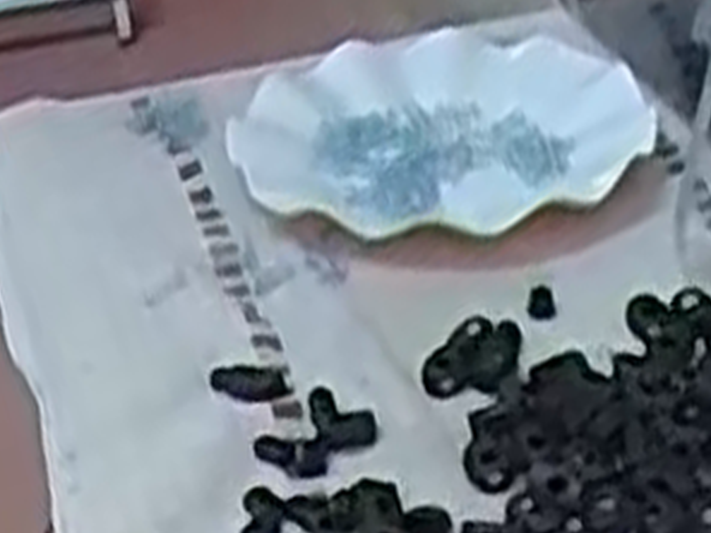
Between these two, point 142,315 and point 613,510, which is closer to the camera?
point 613,510

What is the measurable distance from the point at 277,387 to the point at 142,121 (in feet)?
0.630

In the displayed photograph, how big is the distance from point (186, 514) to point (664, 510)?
0.150m

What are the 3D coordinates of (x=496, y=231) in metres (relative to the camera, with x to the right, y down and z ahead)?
(0.055, -0.014, 0.712)

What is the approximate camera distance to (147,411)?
0.619m

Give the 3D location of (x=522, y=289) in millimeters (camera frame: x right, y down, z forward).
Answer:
(63, 9, 681)

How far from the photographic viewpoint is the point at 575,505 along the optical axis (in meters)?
0.571

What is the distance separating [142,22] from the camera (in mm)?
1781

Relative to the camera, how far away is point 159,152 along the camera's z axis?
0.758 meters

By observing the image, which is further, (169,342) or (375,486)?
(169,342)

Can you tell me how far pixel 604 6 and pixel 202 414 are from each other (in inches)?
13.15

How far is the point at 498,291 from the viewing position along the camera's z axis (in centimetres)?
67.7

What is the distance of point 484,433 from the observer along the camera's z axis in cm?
59.8

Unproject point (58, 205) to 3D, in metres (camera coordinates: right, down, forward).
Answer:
(-0.119, -0.025, 0.726)

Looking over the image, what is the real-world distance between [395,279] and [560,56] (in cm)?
17.5

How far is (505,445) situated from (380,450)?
43mm

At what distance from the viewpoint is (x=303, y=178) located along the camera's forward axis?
0.751 meters

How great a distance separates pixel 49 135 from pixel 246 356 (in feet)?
0.592

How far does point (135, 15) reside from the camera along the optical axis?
176.6 cm

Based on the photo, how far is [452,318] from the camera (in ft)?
2.154
